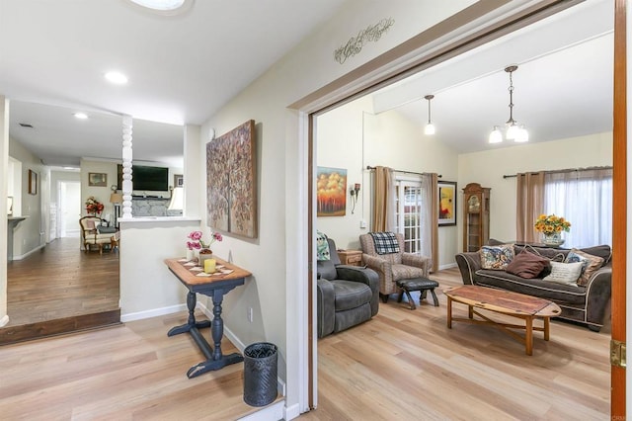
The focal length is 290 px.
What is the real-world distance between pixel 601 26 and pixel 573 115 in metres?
2.05

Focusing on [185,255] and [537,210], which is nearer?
[185,255]

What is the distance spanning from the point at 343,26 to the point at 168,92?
1.89 meters

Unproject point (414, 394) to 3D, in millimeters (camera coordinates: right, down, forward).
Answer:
(722, 1354, 2148)

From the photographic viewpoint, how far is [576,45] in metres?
3.22

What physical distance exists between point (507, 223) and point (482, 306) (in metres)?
3.91

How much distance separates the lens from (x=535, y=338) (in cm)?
306

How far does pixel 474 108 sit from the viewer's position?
497 cm

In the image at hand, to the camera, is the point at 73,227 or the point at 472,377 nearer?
the point at 472,377

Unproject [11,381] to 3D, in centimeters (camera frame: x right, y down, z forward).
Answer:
(-227, 127, 217)

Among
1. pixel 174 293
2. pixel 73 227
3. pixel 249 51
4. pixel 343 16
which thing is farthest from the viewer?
pixel 73 227

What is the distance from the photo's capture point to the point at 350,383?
2.29 m

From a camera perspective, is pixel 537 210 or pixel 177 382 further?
pixel 537 210

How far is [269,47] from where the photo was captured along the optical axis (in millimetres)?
1895

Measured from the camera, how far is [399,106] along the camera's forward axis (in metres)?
4.80

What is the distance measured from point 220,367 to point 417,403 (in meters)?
1.53

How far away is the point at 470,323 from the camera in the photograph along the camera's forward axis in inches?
129

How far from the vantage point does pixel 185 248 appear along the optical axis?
368 centimetres

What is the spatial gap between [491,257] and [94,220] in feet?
27.5

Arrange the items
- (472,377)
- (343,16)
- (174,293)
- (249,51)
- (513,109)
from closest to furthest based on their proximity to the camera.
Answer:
1. (343,16)
2. (249,51)
3. (472,377)
4. (174,293)
5. (513,109)

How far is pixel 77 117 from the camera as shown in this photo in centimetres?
398

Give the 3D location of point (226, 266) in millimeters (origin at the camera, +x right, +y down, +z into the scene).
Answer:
(-855, 534, 2795)

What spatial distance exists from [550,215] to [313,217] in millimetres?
4843
